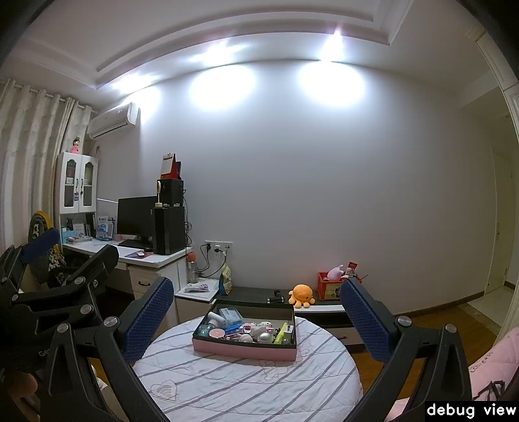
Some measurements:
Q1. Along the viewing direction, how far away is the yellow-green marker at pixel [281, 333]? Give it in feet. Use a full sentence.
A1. As far as I can tell, the yellow-green marker at pixel [281, 333] is 1.7 feet from the camera.

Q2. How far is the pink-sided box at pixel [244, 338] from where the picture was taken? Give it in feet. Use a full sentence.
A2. Looking through the camera, the pink-sided box at pixel [244, 338] is about 1.6 feet away.

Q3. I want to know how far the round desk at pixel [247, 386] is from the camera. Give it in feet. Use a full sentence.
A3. Relative to the camera, the round desk at pixel [247, 386] sits at a depth of 1.1 feet.

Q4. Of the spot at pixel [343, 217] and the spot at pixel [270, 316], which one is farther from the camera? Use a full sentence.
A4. Comparing how far the spot at pixel [270, 316] and the spot at pixel [343, 217] are from the camera, the farther is the spot at pixel [343, 217].

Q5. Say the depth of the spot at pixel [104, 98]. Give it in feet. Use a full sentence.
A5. The spot at pixel [104, 98] lies at roughly 5.4 feet from the camera.

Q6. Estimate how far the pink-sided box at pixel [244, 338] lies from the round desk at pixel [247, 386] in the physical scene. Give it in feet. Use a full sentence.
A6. The round desk at pixel [247, 386] and the pink-sided box at pixel [244, 338] are 0.5 feet apart.

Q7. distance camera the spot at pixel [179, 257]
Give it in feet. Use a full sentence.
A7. The photo places the spot at pixel [179, 257] at a depth of 4.8 feet.

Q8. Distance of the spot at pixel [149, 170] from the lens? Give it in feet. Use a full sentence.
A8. The spot at pixel [149, 170] has a depth from the camera of 5.7 feet.

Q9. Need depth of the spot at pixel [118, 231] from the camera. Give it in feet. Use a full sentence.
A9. The spot at pixel [118, 231] has a depth from the camera of 5.4 feet.

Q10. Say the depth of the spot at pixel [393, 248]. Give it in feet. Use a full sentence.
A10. From where the picture was taken, the spot at pixel [393, 248] is about 4.7 feet away.

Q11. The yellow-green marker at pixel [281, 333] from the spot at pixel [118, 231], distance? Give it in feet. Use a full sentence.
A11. A straight line from the yellow-green marker at pixel [281, 333] to the spot at pixel [118, 231] would be 6.0 feet long.

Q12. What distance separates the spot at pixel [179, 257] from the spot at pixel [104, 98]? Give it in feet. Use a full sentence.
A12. The 3D distance between the spot at pixel [179, 257] and the spot at pixel [104, 98] comes to 7.6 feet.

